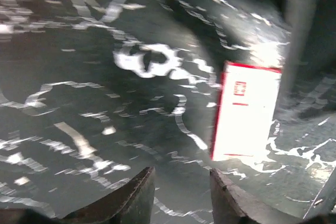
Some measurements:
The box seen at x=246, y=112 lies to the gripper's right.
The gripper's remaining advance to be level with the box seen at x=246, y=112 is 47 mm.
